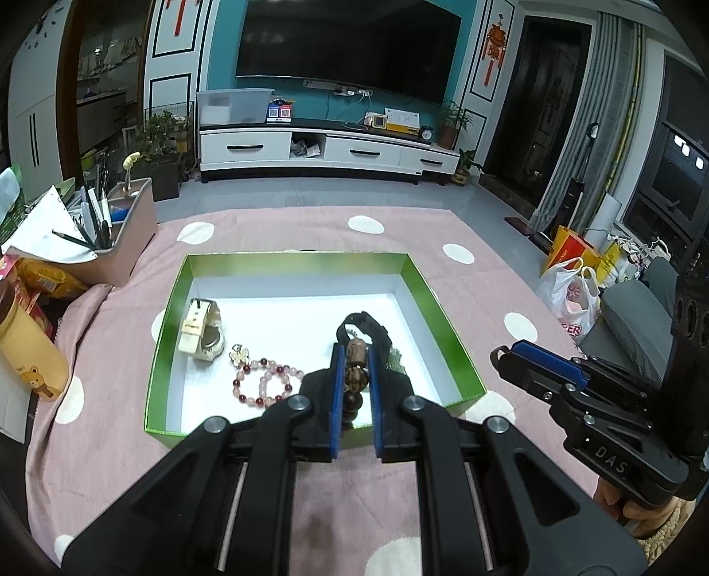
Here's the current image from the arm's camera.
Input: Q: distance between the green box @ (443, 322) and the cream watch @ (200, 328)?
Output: 24.0 cm
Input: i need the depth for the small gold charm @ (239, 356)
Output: 25.5 cm
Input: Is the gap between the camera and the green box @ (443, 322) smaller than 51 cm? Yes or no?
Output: Yes
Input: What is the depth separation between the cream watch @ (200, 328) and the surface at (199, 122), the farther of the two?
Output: 104.8 cm
